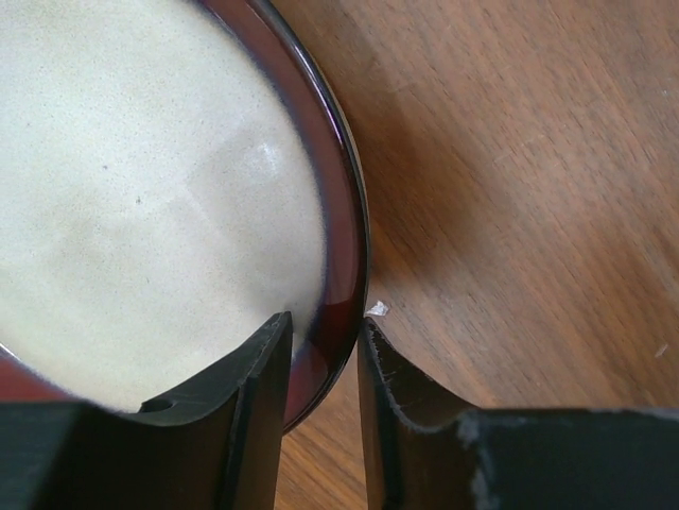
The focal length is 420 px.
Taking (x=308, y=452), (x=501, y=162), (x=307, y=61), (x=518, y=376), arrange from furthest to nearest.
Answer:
(x=308, y=452) → (x=518, y=376) → (x=501, y=162) → (x=307, y=61)

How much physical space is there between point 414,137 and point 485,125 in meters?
0.024

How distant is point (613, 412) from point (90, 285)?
0.194 metres

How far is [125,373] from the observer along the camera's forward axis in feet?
0.612

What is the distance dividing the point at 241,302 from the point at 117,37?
10.1 centimetres

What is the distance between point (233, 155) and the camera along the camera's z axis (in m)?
0.145

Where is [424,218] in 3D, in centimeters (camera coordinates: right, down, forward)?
(2.9, -1.5, 15.3)

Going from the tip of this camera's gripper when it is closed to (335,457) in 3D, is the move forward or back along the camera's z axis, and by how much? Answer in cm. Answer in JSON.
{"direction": "forward", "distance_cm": 5.9}

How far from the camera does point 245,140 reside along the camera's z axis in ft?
0.465

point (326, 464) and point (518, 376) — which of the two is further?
point (326, 464)

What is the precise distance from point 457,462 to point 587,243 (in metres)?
0.137

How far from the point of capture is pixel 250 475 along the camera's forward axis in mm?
82

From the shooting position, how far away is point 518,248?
5.95 inches

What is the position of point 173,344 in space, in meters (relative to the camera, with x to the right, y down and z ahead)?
(-0.075, 0.037, 0.179)

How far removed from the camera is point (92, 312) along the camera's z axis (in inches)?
7.10

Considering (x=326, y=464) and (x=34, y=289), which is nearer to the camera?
(x=34, y=289)

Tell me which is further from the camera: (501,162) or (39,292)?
(39,292)

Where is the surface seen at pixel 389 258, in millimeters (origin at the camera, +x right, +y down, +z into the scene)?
(17, 0, 162)

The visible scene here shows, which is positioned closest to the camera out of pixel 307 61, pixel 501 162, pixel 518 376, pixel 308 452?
pixel 307 61

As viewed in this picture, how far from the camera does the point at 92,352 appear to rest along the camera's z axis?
0.186 m

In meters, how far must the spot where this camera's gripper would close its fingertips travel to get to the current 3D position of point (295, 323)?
0.017

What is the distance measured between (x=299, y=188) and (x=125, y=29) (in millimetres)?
76

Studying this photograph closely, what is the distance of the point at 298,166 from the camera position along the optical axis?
14.0 centimetres

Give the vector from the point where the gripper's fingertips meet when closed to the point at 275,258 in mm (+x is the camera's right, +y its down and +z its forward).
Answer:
(-18, -24, 7)

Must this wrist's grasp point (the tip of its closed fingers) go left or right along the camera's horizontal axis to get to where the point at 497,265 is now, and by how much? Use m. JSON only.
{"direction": "right", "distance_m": 0.065}

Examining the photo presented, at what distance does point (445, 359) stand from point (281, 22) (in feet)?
0.451

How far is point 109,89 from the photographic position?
0.472 feet
